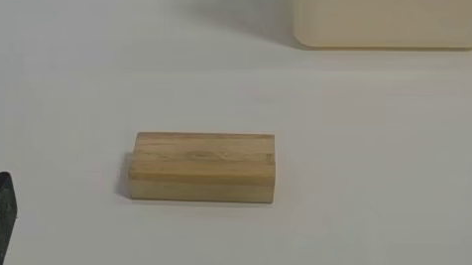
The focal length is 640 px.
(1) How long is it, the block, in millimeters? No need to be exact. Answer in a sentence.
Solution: Taking its longest dimension, the block measures about 62 millimeters.
